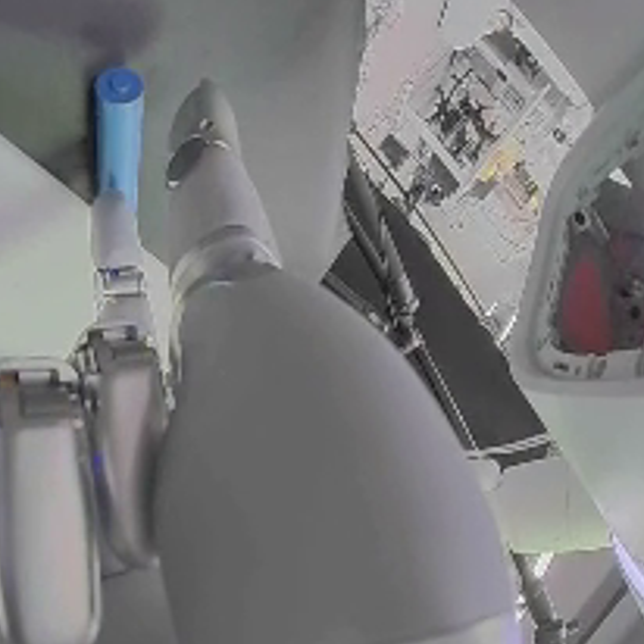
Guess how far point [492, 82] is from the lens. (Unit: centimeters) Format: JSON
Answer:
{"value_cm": 261.3}
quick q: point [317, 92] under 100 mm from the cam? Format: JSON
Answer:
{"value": false}
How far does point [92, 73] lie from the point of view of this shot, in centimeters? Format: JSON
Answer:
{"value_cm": 9.8}
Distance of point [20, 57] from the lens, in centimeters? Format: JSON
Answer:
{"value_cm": 7.5}
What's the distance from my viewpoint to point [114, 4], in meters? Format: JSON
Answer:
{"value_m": 0.089}
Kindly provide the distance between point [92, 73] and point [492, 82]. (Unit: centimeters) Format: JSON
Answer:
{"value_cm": 305.3}
